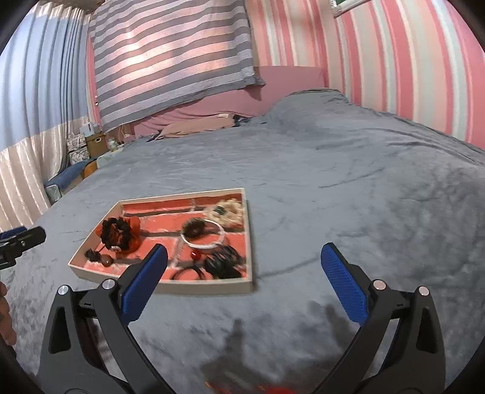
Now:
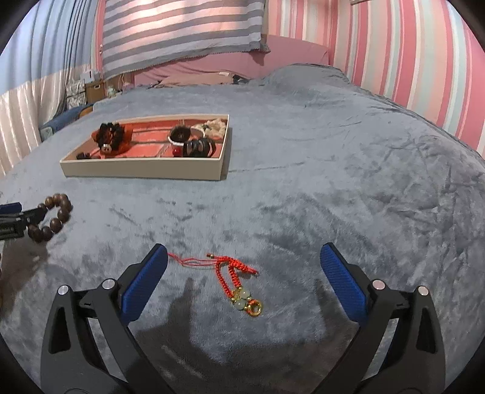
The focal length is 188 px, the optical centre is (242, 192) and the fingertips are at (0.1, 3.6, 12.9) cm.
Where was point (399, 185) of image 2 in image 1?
[433, 252]
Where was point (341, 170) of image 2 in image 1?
[375, 247]
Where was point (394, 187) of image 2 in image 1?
[428, 255]
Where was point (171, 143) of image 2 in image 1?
[187, 243]
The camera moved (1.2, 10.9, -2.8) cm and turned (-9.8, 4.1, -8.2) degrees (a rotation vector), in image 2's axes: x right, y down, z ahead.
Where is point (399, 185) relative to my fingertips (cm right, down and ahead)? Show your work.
Match in image 1: (433, 252)
Lens distortion: too large to triangulate
Estimated depth: about 21.9 cm
Right of the camera: about 24.8 cm
Down from the camera: about -1.1 cm
Offset = (right, down, depth) - fingertips = (24.8, -1.1, 21.9) - (0.1, 3.6, 12.9) = (24.7, -4.7, 9.0) cm
Between the fingers? no
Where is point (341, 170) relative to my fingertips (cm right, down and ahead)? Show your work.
Match in image 1: (375, 247)
Lens distortion: too large to triangulate
Estimated depth: about 28.1 cm
Right of the camera: about 16.5 cm
Down from the camera: about -3.7 cm
Offset = (right, down, depth) - fingertips = (16.5, -3.7, 28.1) - (0.1, 3.6, 12.9) = (16.4, -7.3, 15.2) cm
Between the fingers? no
